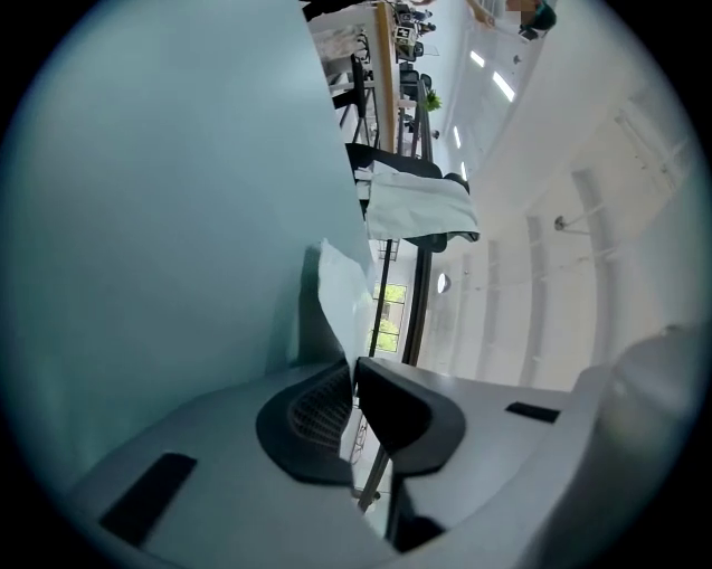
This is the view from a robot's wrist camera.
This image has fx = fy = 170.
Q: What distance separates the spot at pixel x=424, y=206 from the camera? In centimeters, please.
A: Approximately 57.1 cm
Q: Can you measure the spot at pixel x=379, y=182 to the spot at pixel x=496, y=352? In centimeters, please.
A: Approximately 476.1 cm
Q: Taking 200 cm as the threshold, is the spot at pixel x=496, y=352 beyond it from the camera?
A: Yes
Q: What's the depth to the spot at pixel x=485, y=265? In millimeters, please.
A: Approximately 4154 mm
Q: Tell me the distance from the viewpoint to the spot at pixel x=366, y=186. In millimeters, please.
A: Approximately 582 mm
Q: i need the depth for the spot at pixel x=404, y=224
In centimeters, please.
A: Approximately 55.7 cm
